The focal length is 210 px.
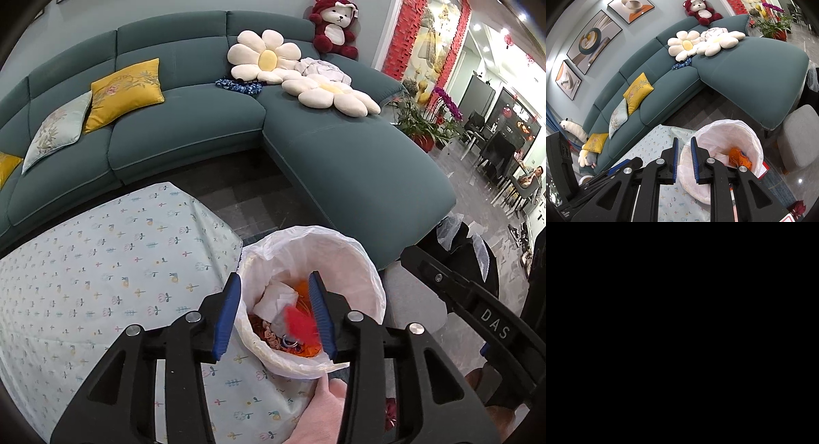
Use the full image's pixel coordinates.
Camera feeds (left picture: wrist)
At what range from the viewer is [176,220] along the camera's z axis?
383 millimetres

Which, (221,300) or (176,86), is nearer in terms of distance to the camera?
(221,300)

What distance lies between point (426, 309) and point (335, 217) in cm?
44.5

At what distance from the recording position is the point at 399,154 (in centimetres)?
71.6

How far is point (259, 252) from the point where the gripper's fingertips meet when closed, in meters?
0.204

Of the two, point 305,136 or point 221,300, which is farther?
point 305,136

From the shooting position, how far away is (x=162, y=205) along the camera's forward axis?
399 millimetres

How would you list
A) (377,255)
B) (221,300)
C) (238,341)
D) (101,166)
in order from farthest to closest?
(101,166), (377,255), (238,341), (221,300)

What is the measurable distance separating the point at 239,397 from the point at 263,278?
236mm

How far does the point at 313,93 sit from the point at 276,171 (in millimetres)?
500

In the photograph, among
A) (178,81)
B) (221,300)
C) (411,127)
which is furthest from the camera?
(411,127)

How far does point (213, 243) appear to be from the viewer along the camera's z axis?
50.6 centimetres

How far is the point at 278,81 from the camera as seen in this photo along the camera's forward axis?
40.04 inches

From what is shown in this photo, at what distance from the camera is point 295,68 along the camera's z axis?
1116mm

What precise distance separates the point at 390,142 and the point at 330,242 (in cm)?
66.0

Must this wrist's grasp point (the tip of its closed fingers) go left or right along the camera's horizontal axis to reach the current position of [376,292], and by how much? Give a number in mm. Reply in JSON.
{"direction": "right", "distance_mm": 179}

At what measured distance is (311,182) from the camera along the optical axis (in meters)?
0.667

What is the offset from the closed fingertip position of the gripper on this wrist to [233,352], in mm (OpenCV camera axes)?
(-59, 156, 130)

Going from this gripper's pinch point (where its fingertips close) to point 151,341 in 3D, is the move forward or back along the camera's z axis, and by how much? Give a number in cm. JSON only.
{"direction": "back", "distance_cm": 6.6}

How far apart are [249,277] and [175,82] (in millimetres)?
1170

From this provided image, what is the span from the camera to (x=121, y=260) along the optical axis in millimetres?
313

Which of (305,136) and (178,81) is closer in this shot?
(305,136)

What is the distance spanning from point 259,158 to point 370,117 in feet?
2.198

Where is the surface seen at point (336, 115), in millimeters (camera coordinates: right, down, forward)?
(268, -454, 791)

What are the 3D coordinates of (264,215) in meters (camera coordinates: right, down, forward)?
(-0.044, -0.029, 0.982)

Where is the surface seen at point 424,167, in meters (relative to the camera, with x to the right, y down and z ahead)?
(0.655, -0.236, 0.723)

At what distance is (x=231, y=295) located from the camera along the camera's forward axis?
10.0 cm
